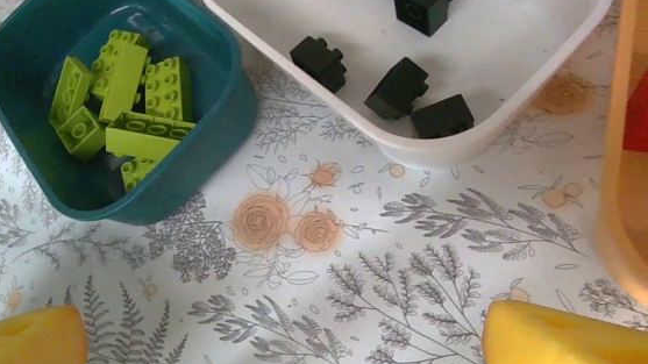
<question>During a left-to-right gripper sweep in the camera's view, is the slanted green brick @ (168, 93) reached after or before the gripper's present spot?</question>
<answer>Before</answer>
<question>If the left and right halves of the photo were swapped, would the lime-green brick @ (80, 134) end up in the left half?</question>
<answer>No</answer>
